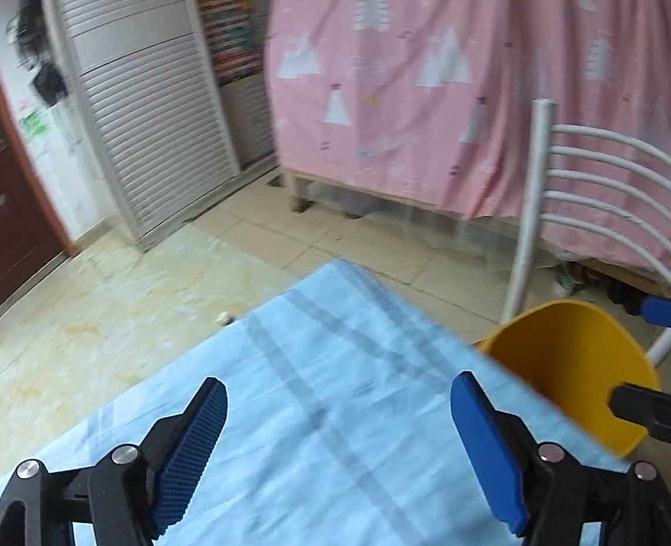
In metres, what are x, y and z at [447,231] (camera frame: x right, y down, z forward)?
(0.439, -0.165, 1.376)

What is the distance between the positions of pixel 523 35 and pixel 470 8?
192 mm

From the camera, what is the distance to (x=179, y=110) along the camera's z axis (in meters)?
1.677

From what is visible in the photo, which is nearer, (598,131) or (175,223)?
(598,131)

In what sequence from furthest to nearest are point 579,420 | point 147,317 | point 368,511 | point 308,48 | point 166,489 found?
1. point 147,317
2. point 308,48
3. point 579,420
4. point 368,511
5. point 166,489

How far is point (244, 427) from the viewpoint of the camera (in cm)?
22.2

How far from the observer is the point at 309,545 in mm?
161

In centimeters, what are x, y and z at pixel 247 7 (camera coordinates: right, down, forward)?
(-53.3, -162.1, 173.0)

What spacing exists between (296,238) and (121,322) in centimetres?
91.9

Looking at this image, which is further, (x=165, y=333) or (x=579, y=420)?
(x=165, y=333)

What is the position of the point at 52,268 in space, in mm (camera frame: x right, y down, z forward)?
(-1878, -55, 1872)

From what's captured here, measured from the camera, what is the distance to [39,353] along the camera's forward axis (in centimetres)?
134.0

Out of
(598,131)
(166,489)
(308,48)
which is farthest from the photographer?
(308,48)

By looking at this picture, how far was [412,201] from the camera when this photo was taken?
1362mm

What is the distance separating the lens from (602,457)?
6.53 inches

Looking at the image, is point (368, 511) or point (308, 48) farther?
point (308, 48)

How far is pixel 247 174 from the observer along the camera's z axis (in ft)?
7.207

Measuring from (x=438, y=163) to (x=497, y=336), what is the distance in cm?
96.3

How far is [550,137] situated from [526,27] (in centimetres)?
78.1

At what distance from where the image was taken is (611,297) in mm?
1149

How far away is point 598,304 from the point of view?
1.149 metres

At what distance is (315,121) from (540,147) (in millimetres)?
1149

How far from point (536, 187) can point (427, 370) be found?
15.53 inches
